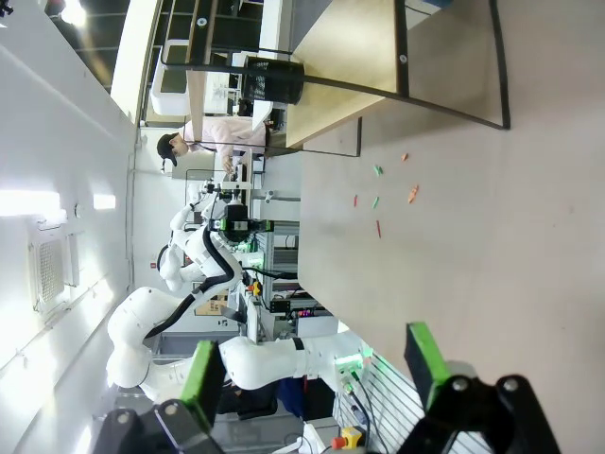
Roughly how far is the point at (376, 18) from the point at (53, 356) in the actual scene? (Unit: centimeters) 388.9 cm
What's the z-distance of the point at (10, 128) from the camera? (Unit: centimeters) 207.6 cm
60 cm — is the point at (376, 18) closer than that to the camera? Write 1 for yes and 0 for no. 1
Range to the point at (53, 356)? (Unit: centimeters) 279.8 cm
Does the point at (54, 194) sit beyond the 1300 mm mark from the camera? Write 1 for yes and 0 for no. 1
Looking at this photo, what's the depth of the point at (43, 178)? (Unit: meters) 2.732 m
